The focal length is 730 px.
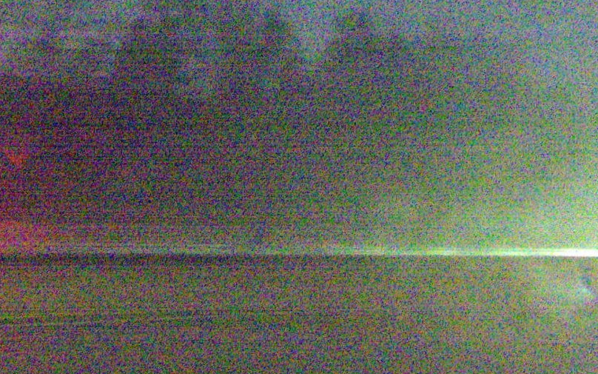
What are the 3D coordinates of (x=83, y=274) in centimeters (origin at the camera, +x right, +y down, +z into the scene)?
(-424, 164, 1383)

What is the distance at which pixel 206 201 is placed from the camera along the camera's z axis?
4812 centimetres

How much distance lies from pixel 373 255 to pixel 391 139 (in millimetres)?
48346

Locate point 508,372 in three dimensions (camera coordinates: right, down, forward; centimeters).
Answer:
(229, 199, 843)

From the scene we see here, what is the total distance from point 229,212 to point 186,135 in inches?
375

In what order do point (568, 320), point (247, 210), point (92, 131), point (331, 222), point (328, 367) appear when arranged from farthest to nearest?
point (331, 222) → point (247, 210) → point (92, 131) → point (568, 320) → point (328, 367)

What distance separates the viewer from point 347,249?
20.7m

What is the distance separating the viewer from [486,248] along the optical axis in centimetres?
2326

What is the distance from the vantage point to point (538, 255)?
23.6 meters

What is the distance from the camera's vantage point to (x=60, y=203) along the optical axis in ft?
134

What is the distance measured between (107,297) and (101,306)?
245 mm

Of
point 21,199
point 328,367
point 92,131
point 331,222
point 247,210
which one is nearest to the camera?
point 328,367

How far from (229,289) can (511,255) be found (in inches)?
488

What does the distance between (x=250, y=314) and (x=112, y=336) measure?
4.08 meters

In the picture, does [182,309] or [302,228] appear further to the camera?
[302,228]

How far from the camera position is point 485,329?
12.6 metres

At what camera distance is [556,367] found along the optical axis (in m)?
9.05

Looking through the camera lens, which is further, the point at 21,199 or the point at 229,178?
the point at 229,178

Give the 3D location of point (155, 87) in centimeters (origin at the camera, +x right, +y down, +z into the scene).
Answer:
(-1017, -673, 5088)

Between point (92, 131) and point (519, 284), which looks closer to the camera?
point (519, 284)

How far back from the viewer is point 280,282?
1692 cm

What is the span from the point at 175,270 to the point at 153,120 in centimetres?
3652

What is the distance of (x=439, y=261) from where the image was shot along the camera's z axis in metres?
20.4
